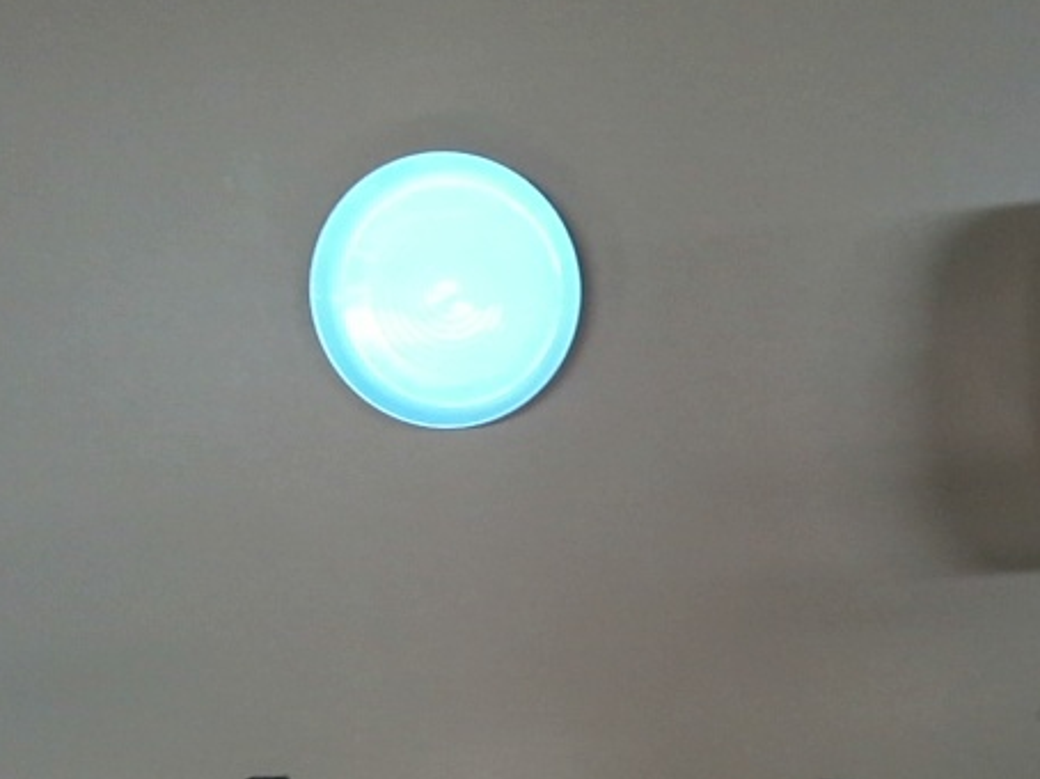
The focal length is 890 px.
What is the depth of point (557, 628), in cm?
65.7
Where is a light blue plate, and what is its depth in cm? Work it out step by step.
Location: (447, 278)
Endpoints: (348, 192), (542, 386)
Apparent size = √((542 - 348)² + (386 - 192)²) = 274 px
Actual size ≈ 18.6 cm
Distance from the camera = focal length × actual size / apparent size = 890 × 18.6 / 274 = 60.4 cm
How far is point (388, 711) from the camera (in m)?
0.668
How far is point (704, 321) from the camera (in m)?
0.624
